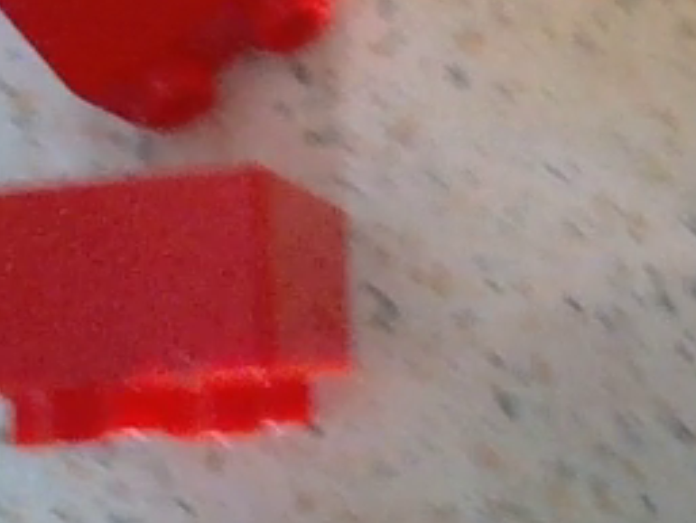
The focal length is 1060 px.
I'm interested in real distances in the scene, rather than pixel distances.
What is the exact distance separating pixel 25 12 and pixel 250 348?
0.045m

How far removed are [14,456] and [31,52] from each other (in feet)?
0.163

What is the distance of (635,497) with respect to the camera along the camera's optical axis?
11.5 centimetres

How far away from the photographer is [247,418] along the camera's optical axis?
0.106m

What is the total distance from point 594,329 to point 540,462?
1.6 centimetres

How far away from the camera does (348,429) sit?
0.404ft

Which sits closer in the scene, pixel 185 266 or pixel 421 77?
pixel 185 266

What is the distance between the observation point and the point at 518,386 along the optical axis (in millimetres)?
119

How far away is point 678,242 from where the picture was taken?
11.6cm

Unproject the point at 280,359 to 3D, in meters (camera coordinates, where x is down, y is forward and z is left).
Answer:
(0.009, 0.098, 0.006)

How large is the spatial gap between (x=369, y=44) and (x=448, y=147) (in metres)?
0.016

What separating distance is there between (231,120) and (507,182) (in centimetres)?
3.4

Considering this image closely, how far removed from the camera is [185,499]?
12.7 cm

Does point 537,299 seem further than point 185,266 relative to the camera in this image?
Yes

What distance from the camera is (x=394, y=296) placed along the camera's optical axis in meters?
0.123

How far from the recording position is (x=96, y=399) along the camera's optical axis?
106 millimetres

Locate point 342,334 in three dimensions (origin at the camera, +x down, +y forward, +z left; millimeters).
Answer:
(8, 120, 0)

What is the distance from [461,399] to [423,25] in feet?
0.145

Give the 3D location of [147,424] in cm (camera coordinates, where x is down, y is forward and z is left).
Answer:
(1.6, 10.5, 1.9)

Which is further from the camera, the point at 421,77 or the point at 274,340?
the point at 421,77

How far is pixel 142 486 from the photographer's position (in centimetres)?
12.8
